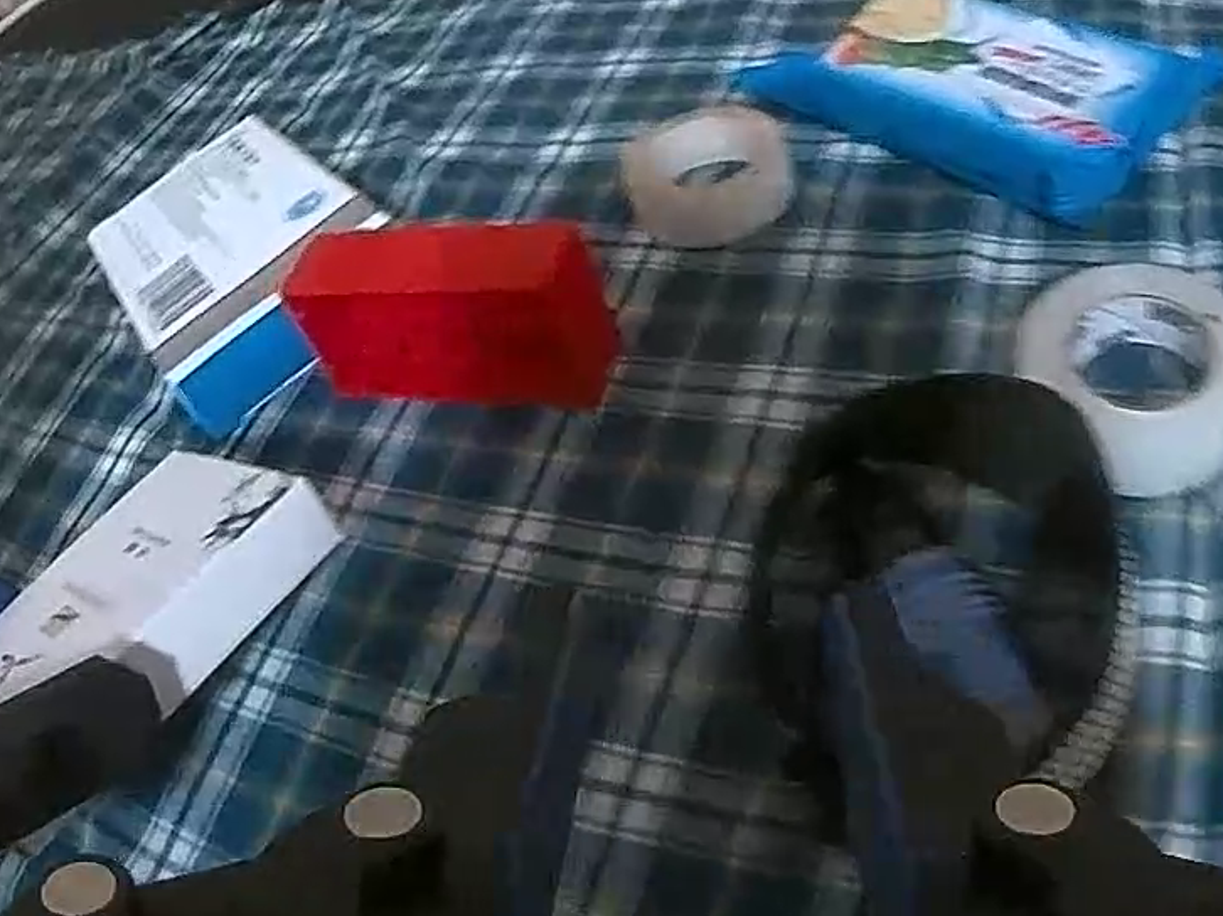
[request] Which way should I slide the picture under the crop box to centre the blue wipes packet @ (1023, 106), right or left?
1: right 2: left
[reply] 2
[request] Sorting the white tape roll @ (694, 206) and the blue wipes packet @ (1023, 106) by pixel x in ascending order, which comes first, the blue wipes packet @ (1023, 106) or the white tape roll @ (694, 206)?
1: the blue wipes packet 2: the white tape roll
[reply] 2
